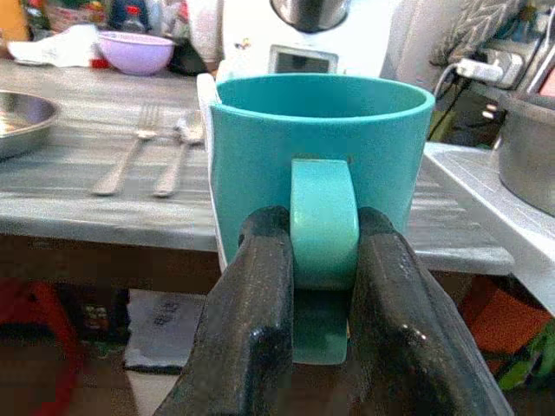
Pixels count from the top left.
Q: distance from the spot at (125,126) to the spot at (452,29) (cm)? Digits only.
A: 67.3
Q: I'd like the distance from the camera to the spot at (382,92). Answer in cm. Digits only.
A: 15.2
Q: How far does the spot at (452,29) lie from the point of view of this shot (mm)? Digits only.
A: 720
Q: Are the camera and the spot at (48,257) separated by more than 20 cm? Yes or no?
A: Yes.
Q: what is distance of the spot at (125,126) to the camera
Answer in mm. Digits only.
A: 421
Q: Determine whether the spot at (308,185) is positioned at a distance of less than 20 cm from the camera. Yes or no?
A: Yes.
